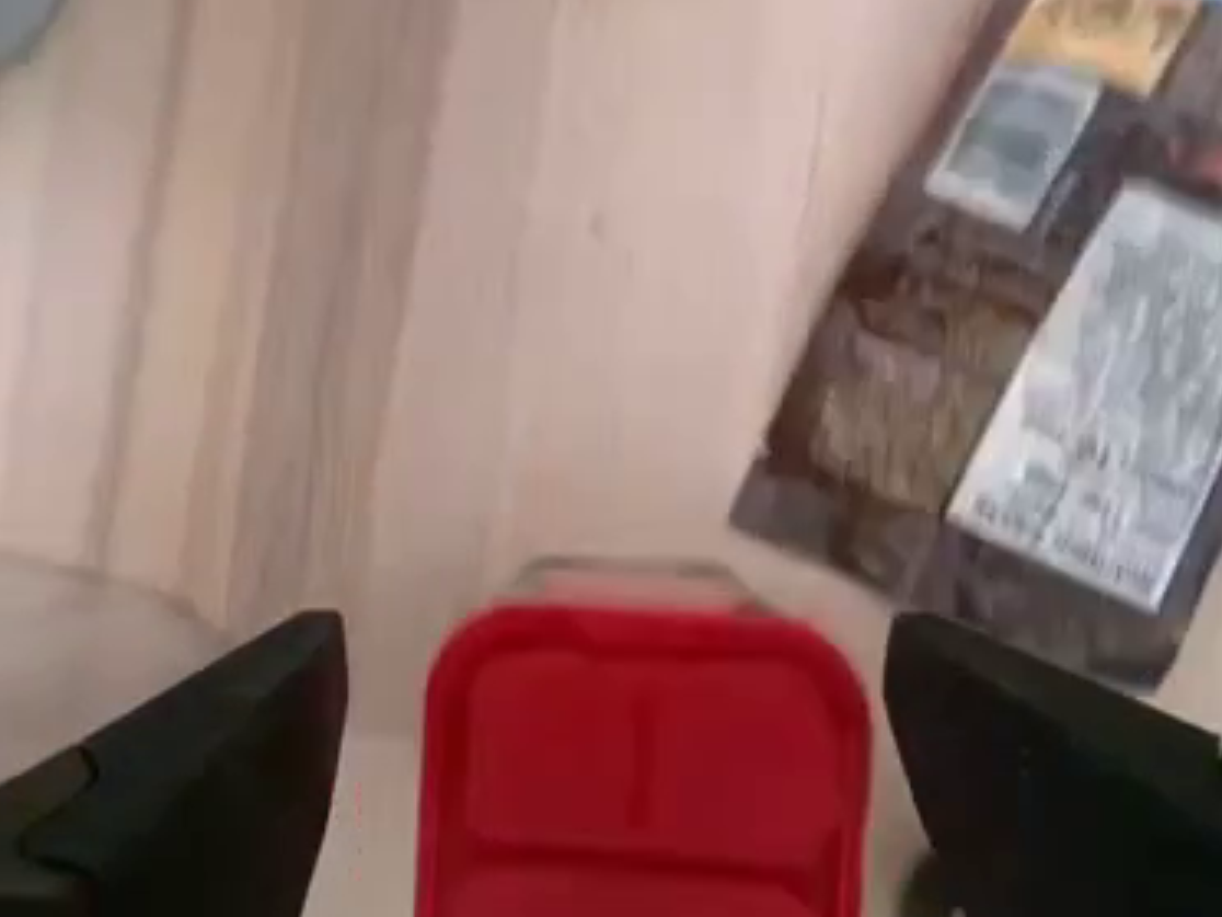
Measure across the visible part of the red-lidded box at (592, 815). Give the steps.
Physical size ~ 4.4 cm
Edges: (423, 811), (866, 822)
Size in pixels = sqrt((866 - 423)**2 + (822 - 811)**2) = 443 px
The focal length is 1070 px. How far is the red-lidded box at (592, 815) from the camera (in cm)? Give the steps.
Distance = focal length * physical size / size in pixels = 1070 * 4.4 / 443 = 10.6 cm
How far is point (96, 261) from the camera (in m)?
0.20
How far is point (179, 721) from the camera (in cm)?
8.0
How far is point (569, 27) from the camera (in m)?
0.19
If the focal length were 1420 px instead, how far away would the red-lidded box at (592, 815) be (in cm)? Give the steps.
Distance = focal length * physical size / size in pixels = 1420 * 4.4 / 443 = 14.1 cm
